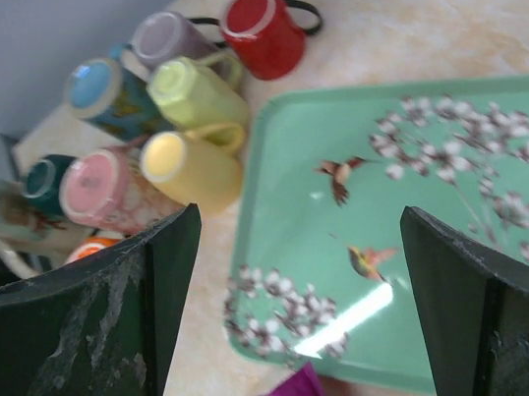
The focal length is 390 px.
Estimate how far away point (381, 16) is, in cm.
49.3
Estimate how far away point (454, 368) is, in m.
0.10
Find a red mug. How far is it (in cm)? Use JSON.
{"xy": [262, 28], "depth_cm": 43.8}
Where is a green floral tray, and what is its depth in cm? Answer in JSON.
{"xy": [290, 121], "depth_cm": 48.3}
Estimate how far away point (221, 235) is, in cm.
46.5
